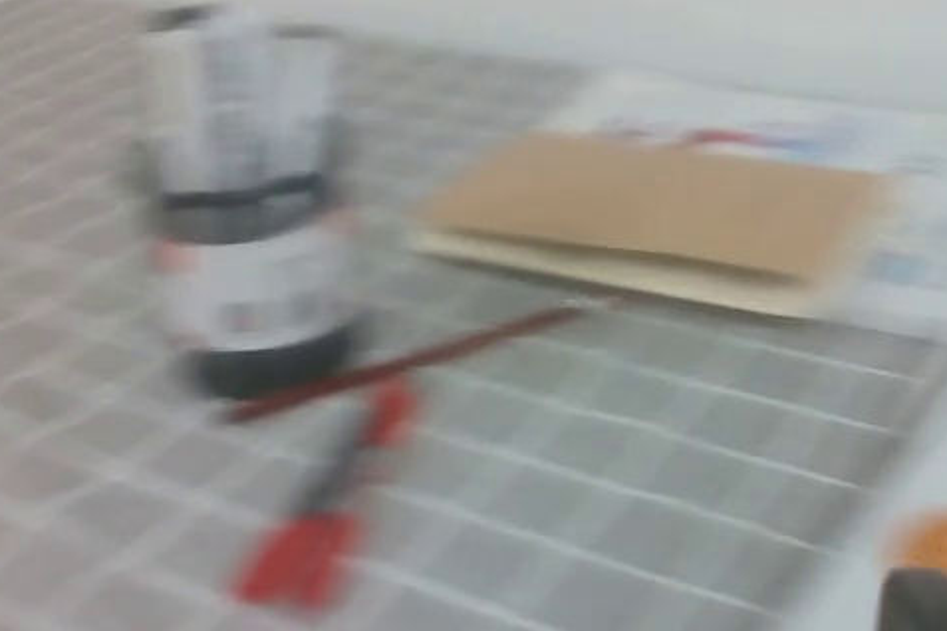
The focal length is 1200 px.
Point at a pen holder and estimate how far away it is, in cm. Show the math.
Position in the image: (257, 264)
Edges: (250, 189), (270, 392)
Apparent size = √((270 − 250)² + (392 − 189)²) = 204 px
Real size ≈ 9.0 cm
Depth = focal length × real size / apparent size = 1200 × 9.0 / 204 = 52.9 cm
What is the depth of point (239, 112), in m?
0.510
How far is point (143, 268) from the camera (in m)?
0.646
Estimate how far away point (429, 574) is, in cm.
42.7
